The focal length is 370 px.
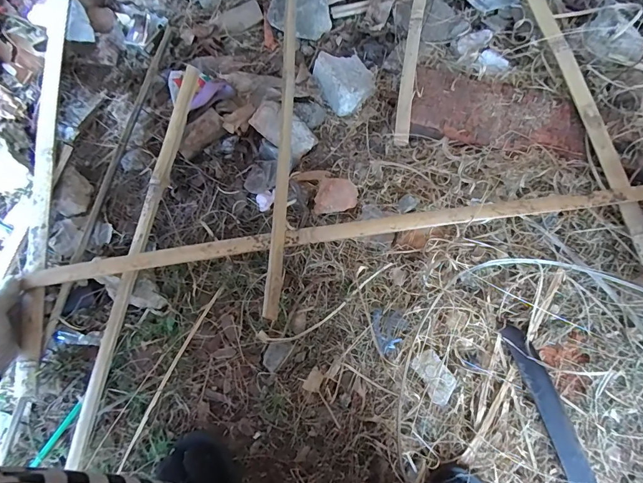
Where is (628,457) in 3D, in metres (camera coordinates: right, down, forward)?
(0.399, 0.280, 0.450)

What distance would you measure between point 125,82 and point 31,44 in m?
0.172

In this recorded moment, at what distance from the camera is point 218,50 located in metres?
0.706

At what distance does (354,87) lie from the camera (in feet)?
2.090

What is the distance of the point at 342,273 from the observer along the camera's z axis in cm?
55.7

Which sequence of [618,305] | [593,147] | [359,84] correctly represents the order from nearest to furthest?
[618,305]
[593,147]
[359,84]

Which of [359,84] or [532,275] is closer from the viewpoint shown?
[532,275]

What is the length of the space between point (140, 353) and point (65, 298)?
14.1 cm

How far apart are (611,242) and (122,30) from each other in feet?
3.016

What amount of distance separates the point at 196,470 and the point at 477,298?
1.460 feet

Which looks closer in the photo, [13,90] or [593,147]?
[593,147]

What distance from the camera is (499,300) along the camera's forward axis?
526 millimetres

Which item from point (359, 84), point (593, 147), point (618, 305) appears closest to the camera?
point (618, 305)

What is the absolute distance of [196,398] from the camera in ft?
1.759

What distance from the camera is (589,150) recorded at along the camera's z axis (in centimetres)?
53.5

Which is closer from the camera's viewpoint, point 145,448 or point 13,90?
point 145,448

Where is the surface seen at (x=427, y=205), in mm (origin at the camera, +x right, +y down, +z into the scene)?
(167, -55, 567)

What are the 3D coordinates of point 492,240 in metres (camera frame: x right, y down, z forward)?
(0.263, -0.002, 0.553)

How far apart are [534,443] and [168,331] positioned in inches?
21.12

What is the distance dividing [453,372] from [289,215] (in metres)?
0.337

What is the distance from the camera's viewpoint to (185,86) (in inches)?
24.79

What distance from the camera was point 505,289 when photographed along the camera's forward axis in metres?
0.525

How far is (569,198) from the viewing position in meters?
0.487
